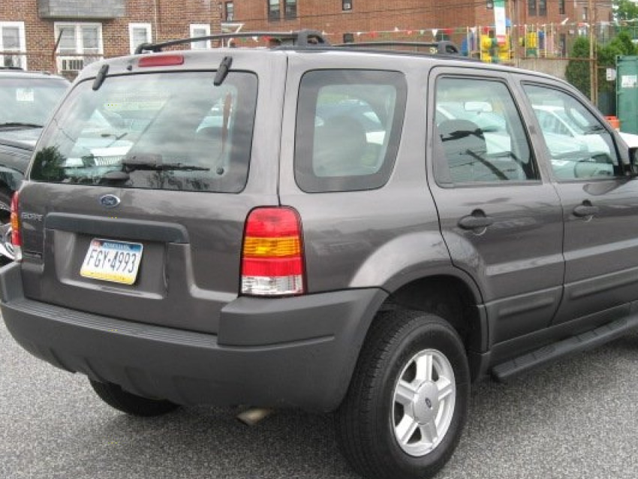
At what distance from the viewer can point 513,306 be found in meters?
4.05

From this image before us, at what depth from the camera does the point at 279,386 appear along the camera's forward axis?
3234 millimetres

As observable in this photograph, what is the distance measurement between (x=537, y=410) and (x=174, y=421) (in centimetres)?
190

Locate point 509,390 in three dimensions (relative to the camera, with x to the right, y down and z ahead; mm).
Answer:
(1072, 852, 4849)

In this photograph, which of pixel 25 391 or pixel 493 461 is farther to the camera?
pixel 25 391

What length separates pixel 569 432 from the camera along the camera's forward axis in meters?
4.20

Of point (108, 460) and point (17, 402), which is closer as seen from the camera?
point (108, 460)

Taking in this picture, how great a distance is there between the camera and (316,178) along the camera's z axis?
132 inches

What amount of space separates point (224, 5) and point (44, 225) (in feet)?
210

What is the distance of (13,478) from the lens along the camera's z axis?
383 centimetres

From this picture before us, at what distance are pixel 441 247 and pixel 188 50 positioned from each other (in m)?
1.35

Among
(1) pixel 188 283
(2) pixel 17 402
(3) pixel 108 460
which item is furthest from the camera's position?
(2) pixel 17 402

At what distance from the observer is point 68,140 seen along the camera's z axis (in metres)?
3.94

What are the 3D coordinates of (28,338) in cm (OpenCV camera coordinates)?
(-127, 44, 382)

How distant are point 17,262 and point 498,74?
2.48m

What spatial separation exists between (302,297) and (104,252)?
0.92m

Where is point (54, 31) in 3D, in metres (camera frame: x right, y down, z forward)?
(-9.09, -7.13, 30.03)

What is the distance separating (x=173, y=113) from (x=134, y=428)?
1.74 metres

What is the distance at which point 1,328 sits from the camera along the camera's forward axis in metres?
6.53

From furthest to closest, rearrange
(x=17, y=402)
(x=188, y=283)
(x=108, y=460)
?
(x=17, y=402)
(x=108, y=460)
(x=188, y=283)

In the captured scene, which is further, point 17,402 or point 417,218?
point 17,402

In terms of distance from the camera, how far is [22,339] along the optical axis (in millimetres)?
3883

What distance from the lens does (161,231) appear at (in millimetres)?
3385
